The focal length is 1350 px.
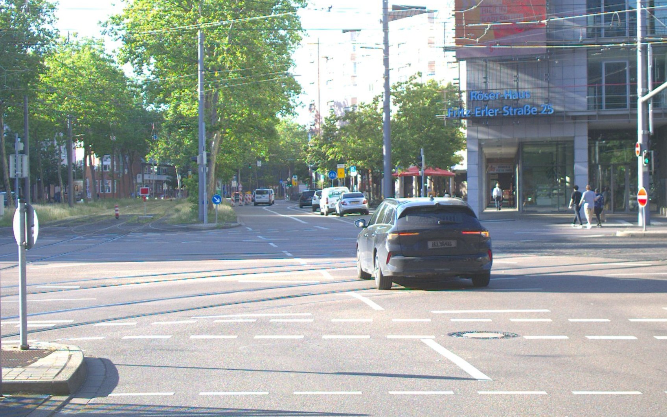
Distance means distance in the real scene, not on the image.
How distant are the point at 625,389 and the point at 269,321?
630cm

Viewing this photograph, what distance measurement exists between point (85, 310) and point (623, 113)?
47.3 metres

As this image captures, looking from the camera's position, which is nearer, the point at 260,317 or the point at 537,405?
the point at 537,405

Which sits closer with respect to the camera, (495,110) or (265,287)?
(265,287)

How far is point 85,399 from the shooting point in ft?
33.5

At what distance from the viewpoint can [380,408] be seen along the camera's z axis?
965 centimetres

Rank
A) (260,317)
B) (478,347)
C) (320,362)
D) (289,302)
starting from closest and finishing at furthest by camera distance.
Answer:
(320,362), (478,347), (260,317), (289,302)

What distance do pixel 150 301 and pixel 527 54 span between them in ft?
149

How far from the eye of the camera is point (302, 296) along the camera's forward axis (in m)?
20.1

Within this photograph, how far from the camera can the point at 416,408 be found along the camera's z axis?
9.60 metres

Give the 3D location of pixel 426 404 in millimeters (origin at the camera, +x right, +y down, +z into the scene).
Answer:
(680, 1427, 9882)

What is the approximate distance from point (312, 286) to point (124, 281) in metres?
3.73

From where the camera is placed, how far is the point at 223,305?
18.8 metres

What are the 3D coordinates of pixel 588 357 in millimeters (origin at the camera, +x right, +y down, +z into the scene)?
(2401, 1396, 12704)

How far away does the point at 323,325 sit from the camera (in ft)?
51.2

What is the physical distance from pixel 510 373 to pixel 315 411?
2.57 m

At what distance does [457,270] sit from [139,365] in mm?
8700

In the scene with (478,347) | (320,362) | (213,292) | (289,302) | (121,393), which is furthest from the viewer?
(213,292)

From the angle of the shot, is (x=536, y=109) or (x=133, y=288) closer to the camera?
(x=133, y=288)

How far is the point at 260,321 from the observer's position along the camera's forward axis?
16.1m

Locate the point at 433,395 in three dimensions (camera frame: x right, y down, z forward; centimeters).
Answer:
(76, 141, 1027)

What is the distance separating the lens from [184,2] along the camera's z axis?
67.8m

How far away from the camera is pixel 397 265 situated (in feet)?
66.9
